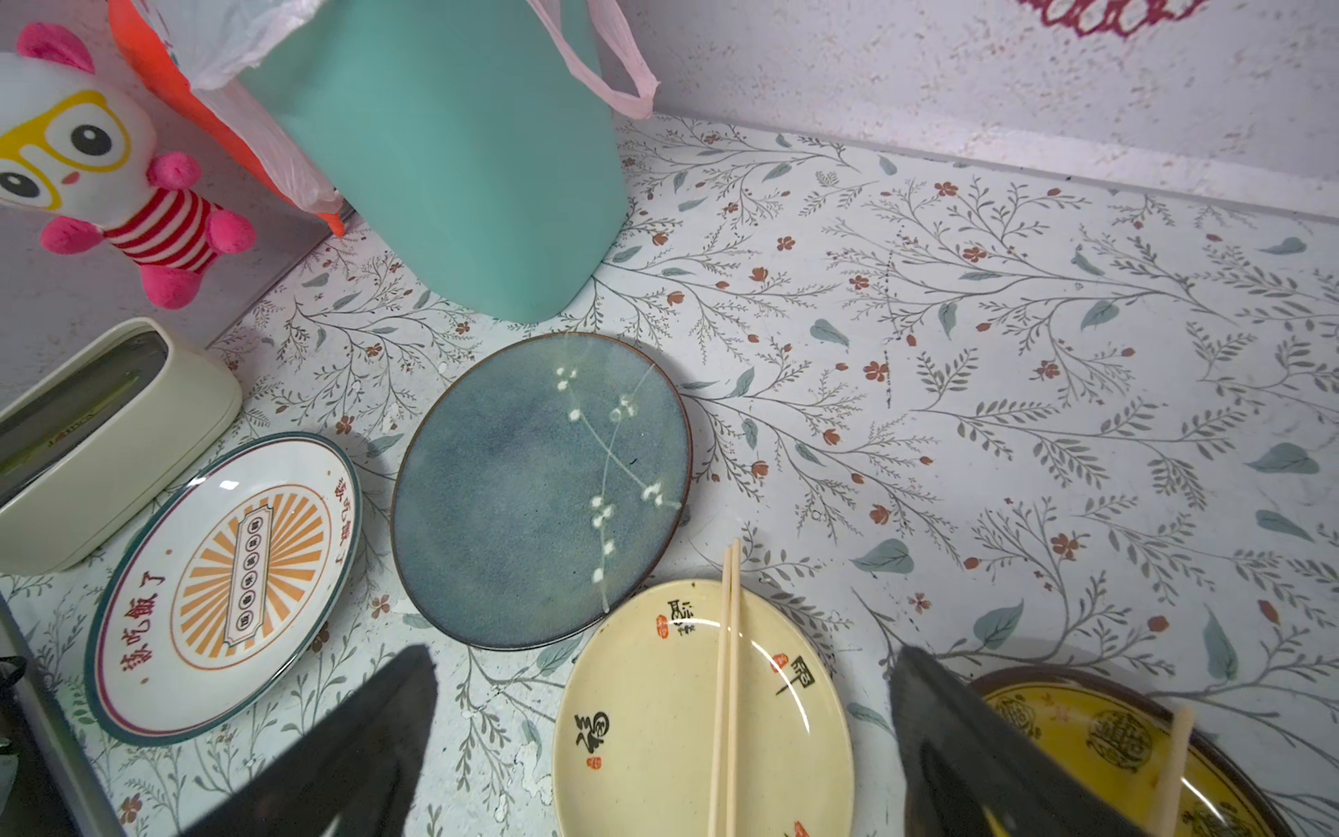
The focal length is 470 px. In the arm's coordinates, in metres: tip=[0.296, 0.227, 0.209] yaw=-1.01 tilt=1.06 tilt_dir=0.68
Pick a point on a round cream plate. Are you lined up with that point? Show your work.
Round cream plate: pixel (639, 699)
Spot straight below the gripper: (738, 717)
Gap right in the image ≈ -0.056 m
Gap up in the image ≈ 0.008 m
Image right, in the arm's axes = (cos(yaw), sin(yaw)) = (cos(-1.01), sin(-1.01)) = (0.532, -0.847)
Image up, in the arm's axes = (-sin(yaw), cos(yaw)) = (0.847, 0.532)
Move = gap right × image right + gap up × image up = -0.056 × (0.532, -0.847) + 0.008 × (0.847, 0.532) = (-0.023, 0.052) m
Target = tip + move = (0.296, 0.227) + (-0.023, 0.052) = (0.273, 0.279) m
Distance to move = √((-0.023)² + 0.052²) = 0.057 m
Lined up (within 0.02 m)? 0.057 ≥ 0.02, so no
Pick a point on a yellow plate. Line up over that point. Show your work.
Yellow plate: pixel (1095, 725)
Spot straight below the gripper: (738, 717)
Gap right in the image ≈ 0.167 m
Gap up in the image ≈ -0.002 m
Image right, in the arm's axes = (cos(yaw), sin(yaw)) = (cos(-1.01), sin(-1.01)) = (0.532, -0.847)
Image up, in the arm's axes = (-sin(yaw), cos(yaw)) = (0.847, 0.532)
Move = gap right × image right + gap up × image up = 0.167 × (0.532, -0.847) + (-0.002) × (0.847, 0.532) = (0.087, -0.143) m
Target = tip + move = (0.296, 0.227) + (0.087, -0.143) = (0.383, 0.084) m
Distance to move = √(0.087² + (-0.143)²) = 0.167 m
Lined up before the move (within 0.02 m)? 0.167 ≥ 0.02, so no
